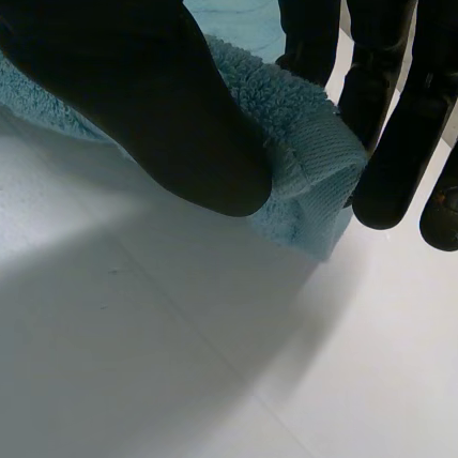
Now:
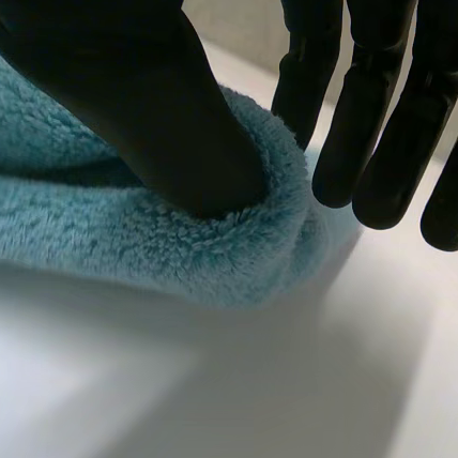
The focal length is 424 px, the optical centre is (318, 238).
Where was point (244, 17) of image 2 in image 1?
out of view
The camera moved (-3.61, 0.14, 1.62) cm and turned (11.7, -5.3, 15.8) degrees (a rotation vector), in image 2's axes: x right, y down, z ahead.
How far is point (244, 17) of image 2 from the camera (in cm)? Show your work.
In image 1: out of view, so can't triangulate
Depth by eye ≈ 68.4 cm
